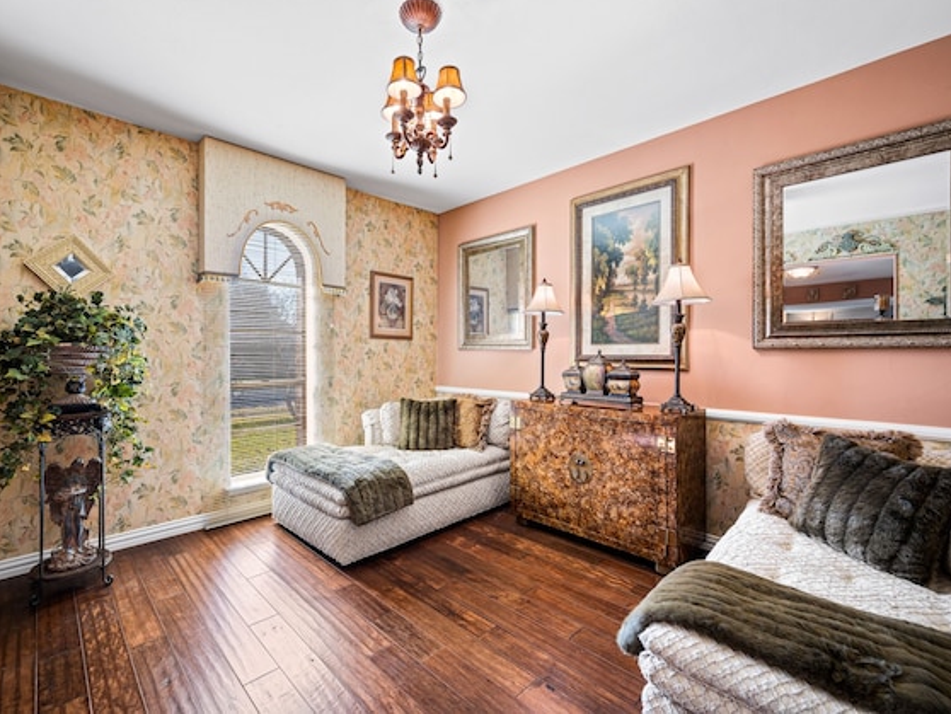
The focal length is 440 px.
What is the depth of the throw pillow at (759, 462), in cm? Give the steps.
Opposite edges: (757, 429), (757, 498)
True span: about 37.1 cm
Apparent span = 498 - 429 = 69 px
Depth = focal length * true span / apparent span = 440 * 37.1 / 69 = 236.6 cm
